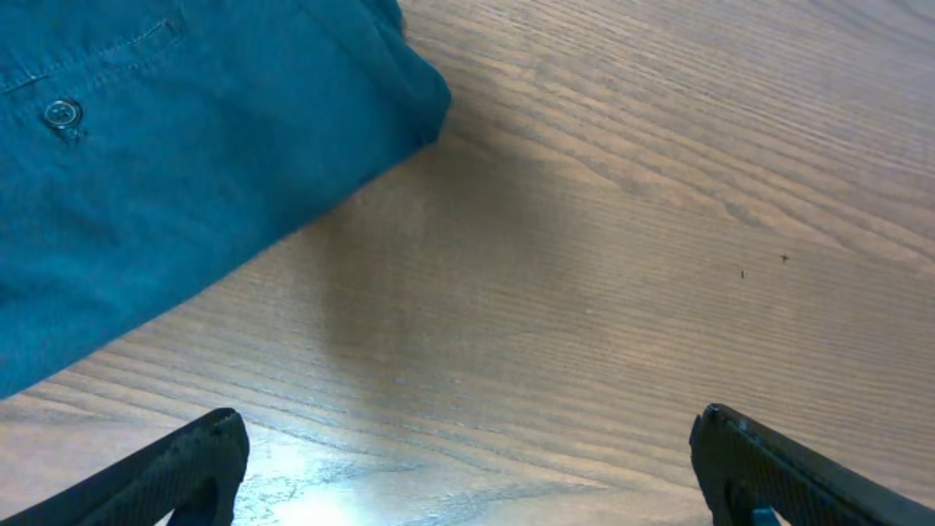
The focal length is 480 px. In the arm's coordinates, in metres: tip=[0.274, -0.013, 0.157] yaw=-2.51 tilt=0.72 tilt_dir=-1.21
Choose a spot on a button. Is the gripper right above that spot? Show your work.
Button: at (63, 111)
Going straight down, the gripper lands at: (396, 396)
Error right in the picture ≈ -0.164 m
Error up in the picture ≈ 0.128 m
Picture right, in the arm's axes = (cos(yaw), sin(yaw)) = (cos(-2.51), sin(-2.51)) = (-0.807, -0.590)
Picture up, in the arm's axes = (-sin(yaw), cos(yaw)) = (0.590, -0.807)
Move = error right × picture right + error up × picture up = -0.164 × (-0.807, -0.590) + 0.128 × (0.590, -0.807) = (0.208, -0.007) m
Target = tip + move = (0.274, -0.013) + (0.208, -0.007) = (0.482, -0.020) m
Length of the move = √(0.208² + (-0.007)²) = 0.208 m
Lined up (within 0.02 m)? 0.208 ≥ 0.02, so no
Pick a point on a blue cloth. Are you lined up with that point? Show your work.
Blue cloth: at (206, 116)
Going straight down, the gripper lands at: (396, 396)
Error right in the picture ≈ -0.101 m
Error up in the picture ≈ 0.131 m
Picture right, in the arm's axes = (cos(yaw), sin(yaw)) = (cos(-2.51), sin(-2.51)) = (-0.807, -0.590)
Picture up, in the arm's axes = (-sin(yaw), cos(yaw)) = (0.590, -0.807)
Move = error right × picture right + error up × picture up = -0.101 × (-0.807, -0.590) + 0.131 × (0.590, -0.807) = (0.159, -0.046) m
Target = tip + move = (0.274, -0.013) + (0.159, -0.046) = (0.433, -0.059) m
Length of the move = √(0.159² + (-0.046)²) = 0.166 m
Lined up (within 0.02 m)? 0.166 ≥ 0.02, so no
